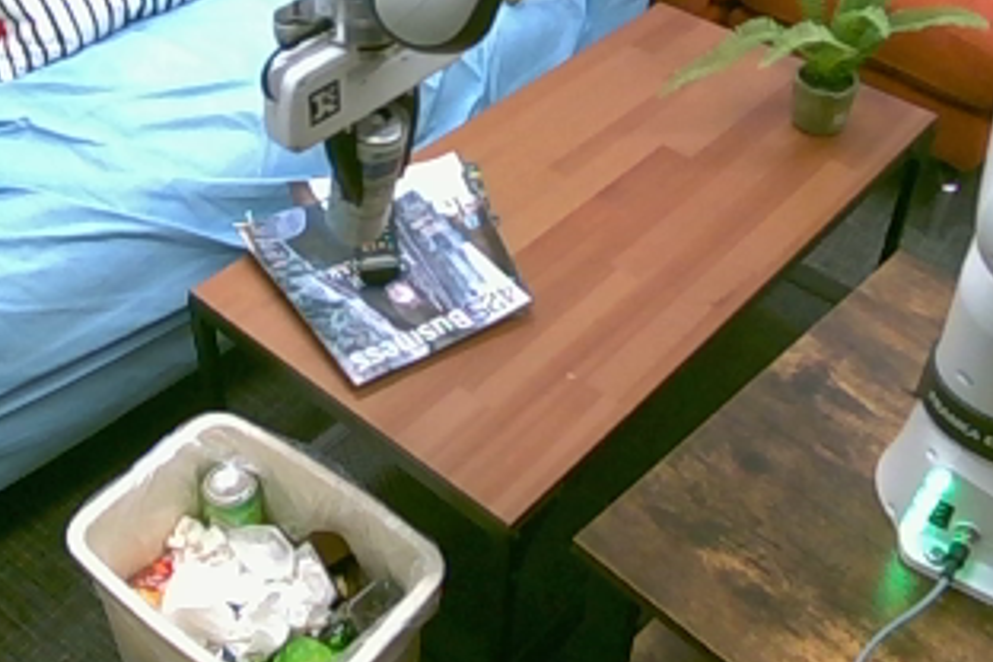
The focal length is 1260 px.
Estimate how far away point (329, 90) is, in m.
0.98
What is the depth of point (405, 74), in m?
1.04
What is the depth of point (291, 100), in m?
0.96
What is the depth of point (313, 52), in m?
0.96
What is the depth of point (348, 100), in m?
1.00
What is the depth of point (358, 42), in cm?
97.0
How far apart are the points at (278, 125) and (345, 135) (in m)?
0.07
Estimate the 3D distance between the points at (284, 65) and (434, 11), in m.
0.18
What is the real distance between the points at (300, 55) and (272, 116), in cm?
5.7
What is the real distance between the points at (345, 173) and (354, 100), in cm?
9.1
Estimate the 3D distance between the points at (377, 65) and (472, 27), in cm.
19.5
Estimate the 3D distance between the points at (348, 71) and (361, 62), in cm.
1.4
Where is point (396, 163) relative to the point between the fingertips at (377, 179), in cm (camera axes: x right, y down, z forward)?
1.7, -1.4, 0.7
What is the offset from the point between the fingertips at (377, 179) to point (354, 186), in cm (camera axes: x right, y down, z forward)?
-1.7, 0.5, -3.3
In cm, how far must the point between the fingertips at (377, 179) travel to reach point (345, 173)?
4.4
